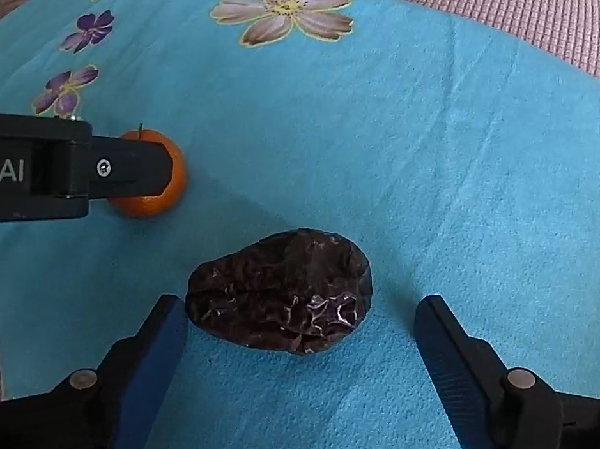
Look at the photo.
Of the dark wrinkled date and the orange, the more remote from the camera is the orange.
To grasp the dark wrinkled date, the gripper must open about 3.4 cm.
